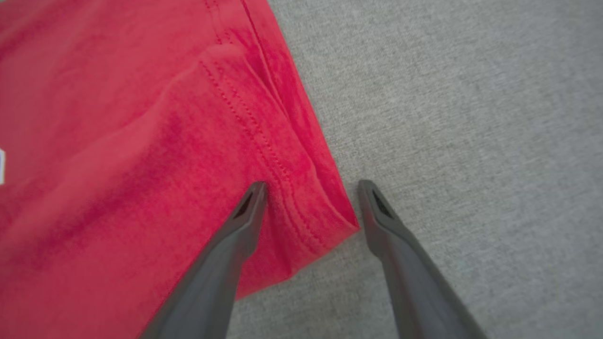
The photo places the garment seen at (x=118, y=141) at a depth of 0.109m.
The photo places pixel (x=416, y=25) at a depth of 0.117m.
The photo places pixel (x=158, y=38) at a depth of 0.122m.
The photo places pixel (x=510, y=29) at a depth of 0.114m.
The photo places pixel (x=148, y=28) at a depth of 0.124m.
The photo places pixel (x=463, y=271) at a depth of 0.091m.
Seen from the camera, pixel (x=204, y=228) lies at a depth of 0.101m.
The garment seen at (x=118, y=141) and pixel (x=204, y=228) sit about 0.059m from each other.
